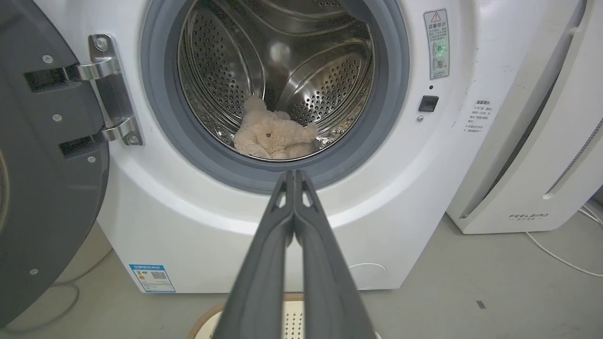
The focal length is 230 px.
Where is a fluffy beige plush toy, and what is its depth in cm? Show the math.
Location: (271, 137)
Edges: (242, 123), (313, 144)
Size in pixels = √((313 - 242)² + (144 - 123)²) = 74 px
Real size ≈ 15.8 cm
Distance = focal length · real size / size in pixels = 230 · 15.8 / 74 = 49.1 cm
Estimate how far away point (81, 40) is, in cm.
24.6
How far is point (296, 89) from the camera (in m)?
0.660
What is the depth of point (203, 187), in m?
0.378
